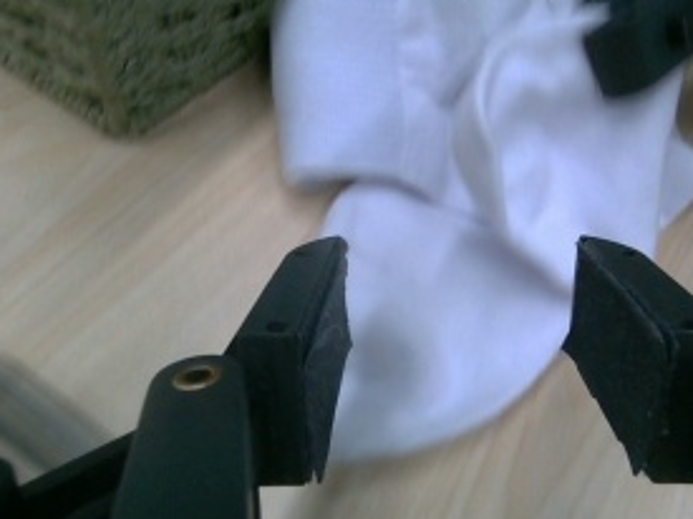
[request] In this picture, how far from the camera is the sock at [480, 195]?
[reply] about 160mm
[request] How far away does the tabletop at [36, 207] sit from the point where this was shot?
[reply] about 167mm
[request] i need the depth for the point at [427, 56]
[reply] about 177mm
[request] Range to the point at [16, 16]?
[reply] about 164mm
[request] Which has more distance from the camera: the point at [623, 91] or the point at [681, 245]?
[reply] the point at [681, 245]
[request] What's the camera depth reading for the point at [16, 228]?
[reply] about 163mm
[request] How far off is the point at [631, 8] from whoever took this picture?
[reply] about 125mm
